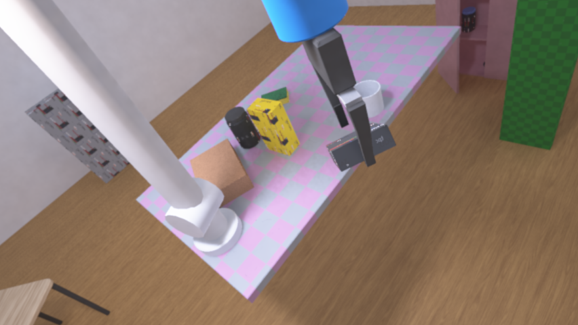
which is deeper point column 181, row 218 or the jar at column 242, row 127
The jar at column 242, row 127.

Along the viewing direction, how far away is the box at column 222, row 170 (centimeters)?
98.4 centimeters.

From where the camera is, is point column 212, row 315 the more distant one compared to point column 309, row 127? (Y/N)
Y.

Quick check: how far is the jar at column 242, row 127 from the box at column 222, row 170 (centimeters)?
15.8 centimeters.

Distance of point column 522, row 235 from the lens (centimeters)?
148.8 centimeters.

